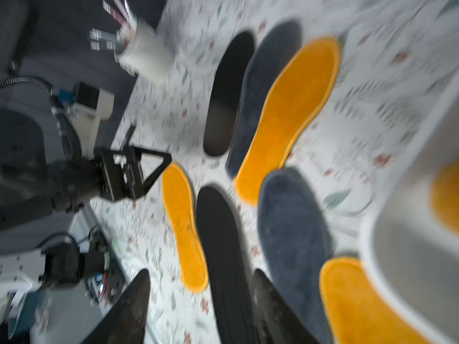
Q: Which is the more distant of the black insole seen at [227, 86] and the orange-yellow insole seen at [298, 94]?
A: The black insole
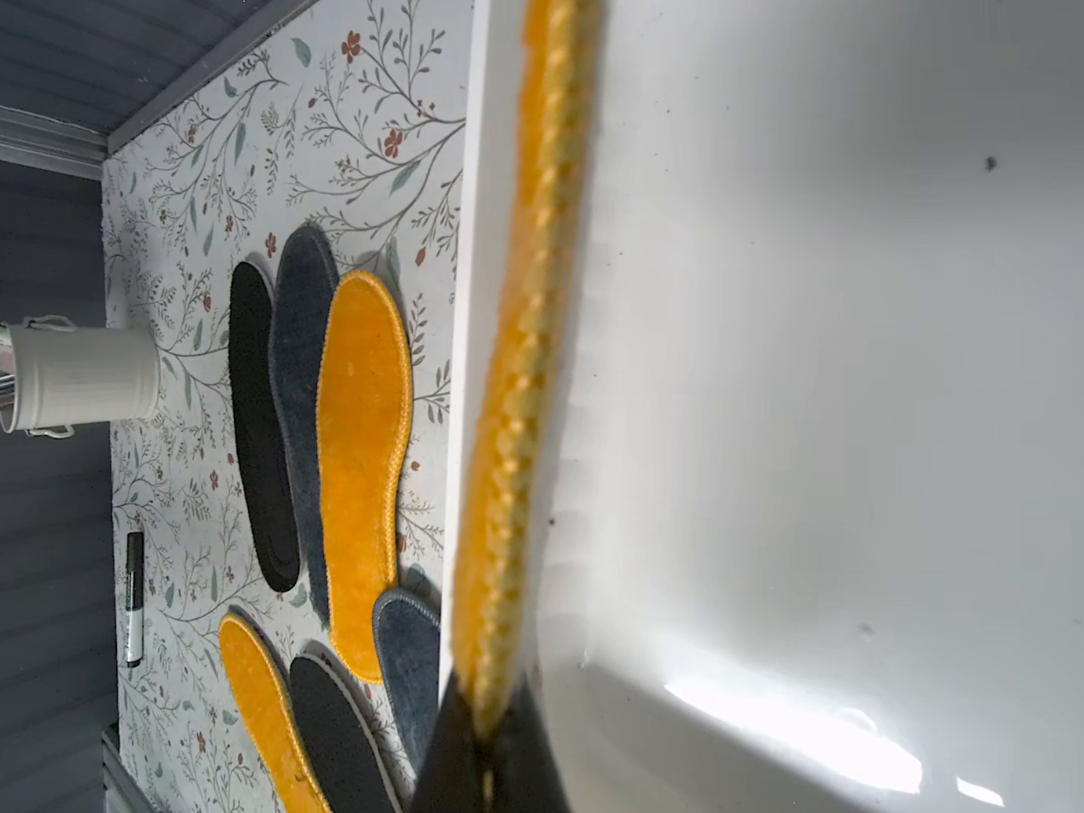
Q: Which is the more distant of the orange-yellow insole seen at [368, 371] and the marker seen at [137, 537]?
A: The marker
